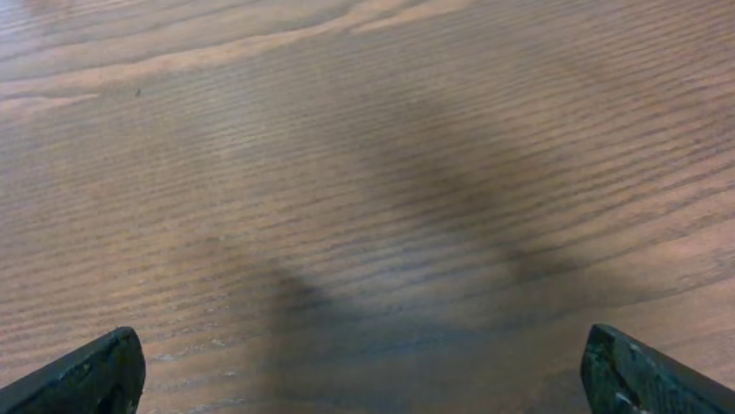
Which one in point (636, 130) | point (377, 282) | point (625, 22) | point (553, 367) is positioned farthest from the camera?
point (625, 22)

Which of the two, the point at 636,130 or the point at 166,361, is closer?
the point at 166,361

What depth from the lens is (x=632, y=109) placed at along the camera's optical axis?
0.624ft

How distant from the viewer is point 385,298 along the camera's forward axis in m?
0.16

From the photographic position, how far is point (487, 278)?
0.16 metres

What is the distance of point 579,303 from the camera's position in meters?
0.15

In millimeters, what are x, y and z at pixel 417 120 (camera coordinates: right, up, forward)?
(22, 39, 199)

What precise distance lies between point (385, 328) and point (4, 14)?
323 millimetres

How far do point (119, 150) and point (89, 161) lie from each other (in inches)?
0.59

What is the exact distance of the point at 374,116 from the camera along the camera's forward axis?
20.3 cm

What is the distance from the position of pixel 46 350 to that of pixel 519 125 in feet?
0.69

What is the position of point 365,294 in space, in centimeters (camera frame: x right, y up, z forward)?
(-0.1, -3.2, 16.1)

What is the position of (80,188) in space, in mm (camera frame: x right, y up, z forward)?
(-133, 8, 199)

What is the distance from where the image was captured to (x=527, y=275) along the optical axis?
0.16 m

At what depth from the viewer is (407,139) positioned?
0.638ft

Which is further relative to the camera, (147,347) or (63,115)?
(63,115)

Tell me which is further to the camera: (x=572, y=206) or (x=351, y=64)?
(x=351, y=64)

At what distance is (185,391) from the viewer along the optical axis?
0.15 metres

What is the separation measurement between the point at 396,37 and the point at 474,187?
98 mm

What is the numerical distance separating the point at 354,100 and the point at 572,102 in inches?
3.83

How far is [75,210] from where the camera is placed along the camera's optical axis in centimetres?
19.3

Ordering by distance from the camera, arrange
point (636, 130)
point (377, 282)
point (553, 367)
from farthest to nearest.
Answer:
point (636, 130) > point (377, 282) > point (553, 367)

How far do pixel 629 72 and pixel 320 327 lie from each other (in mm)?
176
